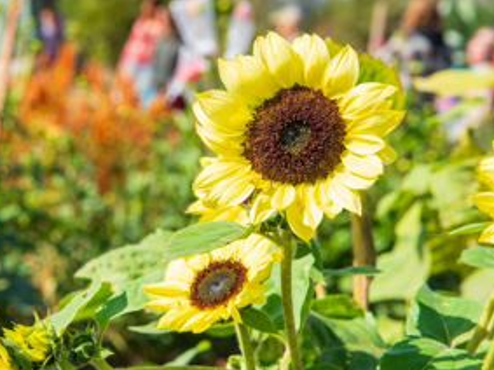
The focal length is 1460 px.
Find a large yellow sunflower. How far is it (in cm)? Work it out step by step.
Pixel: (294, 133)
Edge pixels: (196, 178), (395, 91)
Apparent size = √((395 − 196)² + (178 − 91)²) = 217 px
Actual size ≈ 14.7 cm
Distance = focal length × actual size / apparent size = 1460 × 14.7 / 217 = 98.9 cm
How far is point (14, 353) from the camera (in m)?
0.984
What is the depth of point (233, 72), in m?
1.007
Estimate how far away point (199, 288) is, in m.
1.038
